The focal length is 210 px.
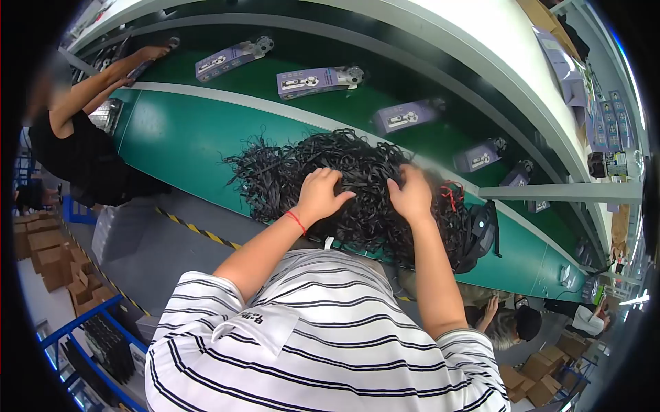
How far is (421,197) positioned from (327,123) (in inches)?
15.51

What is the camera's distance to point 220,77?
623mm

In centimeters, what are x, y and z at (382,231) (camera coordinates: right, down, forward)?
(13.9, 7.1, 61.9)

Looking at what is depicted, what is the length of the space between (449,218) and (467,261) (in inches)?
8.19

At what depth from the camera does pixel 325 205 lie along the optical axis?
466 mm

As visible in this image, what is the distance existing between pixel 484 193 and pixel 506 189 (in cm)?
11.3

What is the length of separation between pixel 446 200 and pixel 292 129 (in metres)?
0.559

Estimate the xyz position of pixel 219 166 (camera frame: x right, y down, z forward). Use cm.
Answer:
(-39.3, -14.2, 62.8)

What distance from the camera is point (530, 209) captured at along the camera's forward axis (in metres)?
0.758

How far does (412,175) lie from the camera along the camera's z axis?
1.422ft

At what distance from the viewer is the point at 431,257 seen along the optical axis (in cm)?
36.8

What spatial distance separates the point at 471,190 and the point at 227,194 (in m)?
0.905

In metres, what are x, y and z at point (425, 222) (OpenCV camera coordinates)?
(0.177, 0.029, 0.390)

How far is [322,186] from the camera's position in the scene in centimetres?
46.0

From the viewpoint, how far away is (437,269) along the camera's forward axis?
361 millimetres

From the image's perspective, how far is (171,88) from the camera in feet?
1.970

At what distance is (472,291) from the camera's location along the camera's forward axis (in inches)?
42.01
